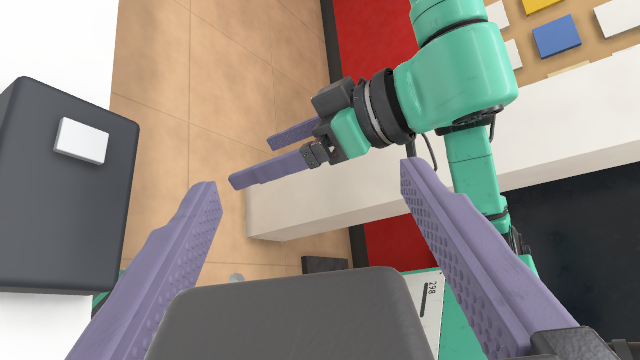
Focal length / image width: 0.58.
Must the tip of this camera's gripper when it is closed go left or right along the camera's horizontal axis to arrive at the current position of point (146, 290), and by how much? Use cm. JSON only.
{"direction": "left", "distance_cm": 4.2}

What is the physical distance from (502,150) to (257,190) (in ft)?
3.463

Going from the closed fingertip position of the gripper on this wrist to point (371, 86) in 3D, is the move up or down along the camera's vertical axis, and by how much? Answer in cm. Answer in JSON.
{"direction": "up", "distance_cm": 8.3}

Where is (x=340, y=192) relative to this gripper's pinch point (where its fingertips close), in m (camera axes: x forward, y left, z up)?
(1.334, -0.087, -0.047)

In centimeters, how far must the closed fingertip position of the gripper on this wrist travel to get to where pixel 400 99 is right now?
17.1

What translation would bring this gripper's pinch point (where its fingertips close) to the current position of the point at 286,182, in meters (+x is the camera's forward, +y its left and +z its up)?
(1.507, 0.145, -0.008)

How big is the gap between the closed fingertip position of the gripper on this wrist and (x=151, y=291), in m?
0.083

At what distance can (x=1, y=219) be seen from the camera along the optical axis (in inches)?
13.81

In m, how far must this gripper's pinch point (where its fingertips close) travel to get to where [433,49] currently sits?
0.185

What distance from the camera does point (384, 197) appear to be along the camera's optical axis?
1389mm

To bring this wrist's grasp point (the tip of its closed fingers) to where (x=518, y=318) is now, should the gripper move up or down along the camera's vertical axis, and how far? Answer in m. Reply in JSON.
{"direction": "down", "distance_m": 0.026}

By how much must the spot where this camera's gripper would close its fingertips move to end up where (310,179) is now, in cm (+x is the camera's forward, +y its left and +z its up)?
(143.4, 3.6, 0.5)

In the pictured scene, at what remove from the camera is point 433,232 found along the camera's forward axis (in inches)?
4.90

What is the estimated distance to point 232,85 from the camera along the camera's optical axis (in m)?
1.949

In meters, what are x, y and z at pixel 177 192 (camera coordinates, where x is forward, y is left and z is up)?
(1.496, 0.567, -0.050)

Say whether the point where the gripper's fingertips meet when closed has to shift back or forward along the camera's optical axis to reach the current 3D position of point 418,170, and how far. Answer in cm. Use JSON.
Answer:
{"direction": "back", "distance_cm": 1.9}

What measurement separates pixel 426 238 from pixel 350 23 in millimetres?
3086

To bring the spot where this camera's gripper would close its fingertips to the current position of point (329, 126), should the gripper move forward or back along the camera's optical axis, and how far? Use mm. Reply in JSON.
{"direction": "forward", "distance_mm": 160}

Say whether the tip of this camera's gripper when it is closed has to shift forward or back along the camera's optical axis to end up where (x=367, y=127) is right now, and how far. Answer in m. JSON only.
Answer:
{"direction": "forward", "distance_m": 0.158}

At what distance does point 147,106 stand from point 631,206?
1.893 meters
